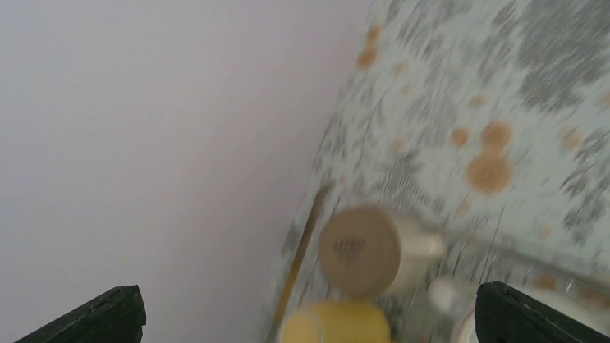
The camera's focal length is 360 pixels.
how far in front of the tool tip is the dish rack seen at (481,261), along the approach About 22.0 centimetres.
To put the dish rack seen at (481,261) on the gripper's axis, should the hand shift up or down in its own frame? Down.
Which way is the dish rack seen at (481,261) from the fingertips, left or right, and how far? 18.0 centimetres right.
